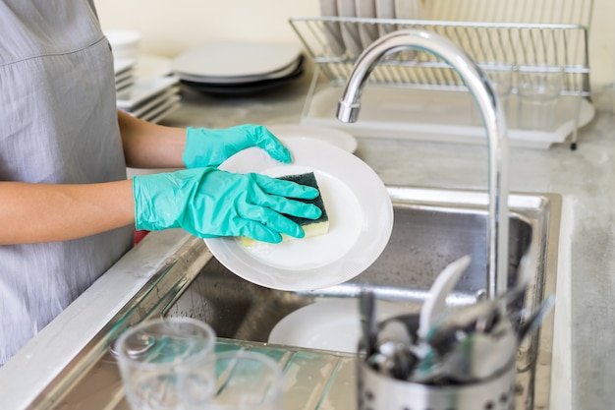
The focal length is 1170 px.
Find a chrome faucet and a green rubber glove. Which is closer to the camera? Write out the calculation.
Chrome faucet: pixel (488, 122), depth ≈ 113.8 cm
Green rubber glove: pixel (221, 204), depth ≈ 137.7 cm
Depths: 113.8 < 137.7
Closer: chrome faucet
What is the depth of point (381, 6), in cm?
183.0
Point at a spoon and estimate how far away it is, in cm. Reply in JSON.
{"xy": [440, 293], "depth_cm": 104.3}
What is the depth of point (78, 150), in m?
1.430
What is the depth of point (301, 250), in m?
1.430
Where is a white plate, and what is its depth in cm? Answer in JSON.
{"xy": [345, 213], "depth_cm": 146.1}
